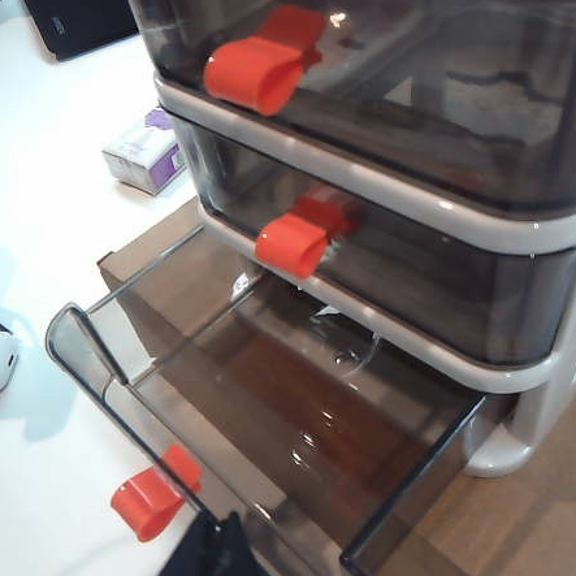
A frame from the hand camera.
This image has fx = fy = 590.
What is the distance that the fingertips are from the box at pixel x=144, y=159? Roughly is fine.

Looks like 40 cm.

does the gripper's pointing line pass within 3.8 cm of the drawer at pixel x=324, y=434

no

How far is the drawer at pixel x=324, y=434 from where the picture was taken? Roughly is fine.

About 20 cm from the camera.

